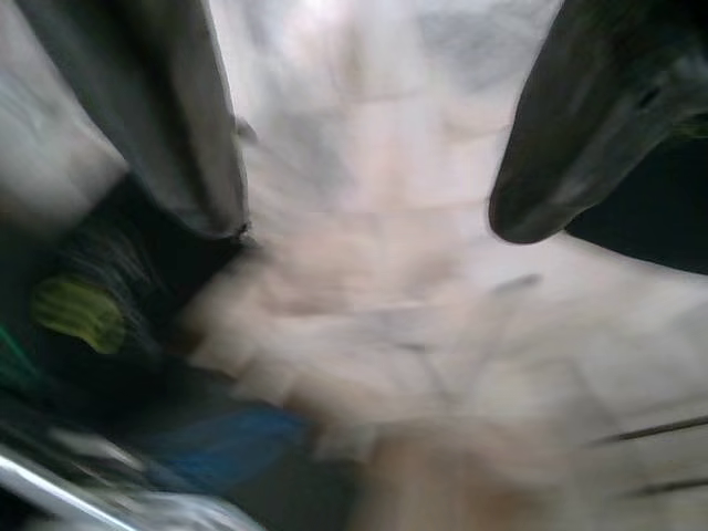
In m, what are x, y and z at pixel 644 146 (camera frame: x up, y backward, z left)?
(0.020, -0.067, -0.045)

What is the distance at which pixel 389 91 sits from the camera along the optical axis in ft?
2.943

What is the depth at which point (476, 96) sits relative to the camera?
2.817 ft

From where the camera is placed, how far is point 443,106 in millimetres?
885

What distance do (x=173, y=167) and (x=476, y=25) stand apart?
2.875ft

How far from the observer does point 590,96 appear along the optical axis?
0.067m

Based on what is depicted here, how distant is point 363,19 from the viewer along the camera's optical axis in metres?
0.836

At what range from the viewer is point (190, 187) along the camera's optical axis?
0.250 feet

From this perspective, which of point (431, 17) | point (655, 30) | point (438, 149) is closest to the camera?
point (655, 30)

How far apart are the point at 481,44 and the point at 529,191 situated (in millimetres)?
852

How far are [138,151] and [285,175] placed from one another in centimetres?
106.4

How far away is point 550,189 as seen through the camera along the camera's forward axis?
7.9cm

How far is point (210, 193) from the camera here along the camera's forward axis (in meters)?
0.081

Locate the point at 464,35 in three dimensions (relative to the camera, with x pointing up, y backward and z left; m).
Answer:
(0.438, -0.807, -0.203)

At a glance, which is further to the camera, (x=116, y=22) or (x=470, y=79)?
(x=470, y=79)

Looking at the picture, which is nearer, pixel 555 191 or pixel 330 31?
pixel 555 191

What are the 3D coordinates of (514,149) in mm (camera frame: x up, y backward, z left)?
(25, -88, -32)

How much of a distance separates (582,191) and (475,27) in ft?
2.819

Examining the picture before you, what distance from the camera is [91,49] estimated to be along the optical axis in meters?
0.063

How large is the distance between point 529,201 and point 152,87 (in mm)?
70

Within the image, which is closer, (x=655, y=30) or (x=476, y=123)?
(x=655, y=30)

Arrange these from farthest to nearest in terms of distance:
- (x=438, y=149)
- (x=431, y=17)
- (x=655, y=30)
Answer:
(x=438, y=149), (x=431, y=17), (x=655, y=30)
